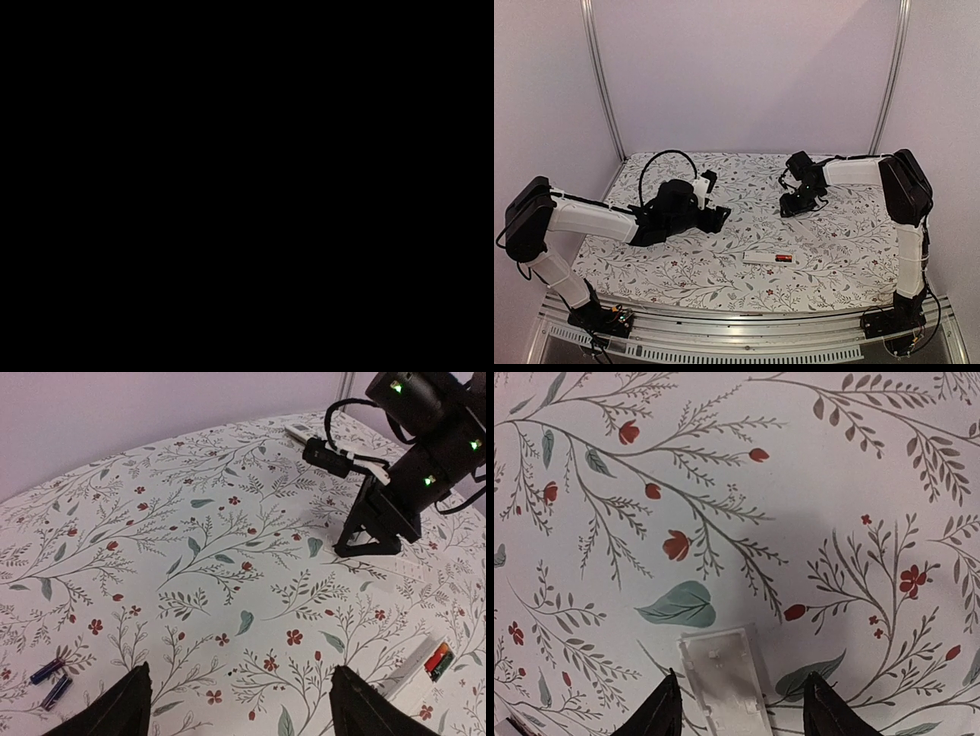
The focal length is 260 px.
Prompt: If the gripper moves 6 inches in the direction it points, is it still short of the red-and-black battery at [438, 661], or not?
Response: No

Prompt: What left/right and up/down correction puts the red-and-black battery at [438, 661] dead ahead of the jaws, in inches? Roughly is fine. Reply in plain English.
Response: For a straight-on approach to the red-and-black battery at [438, 661], shift the end effector 8 inches to the right and 4 inches down.

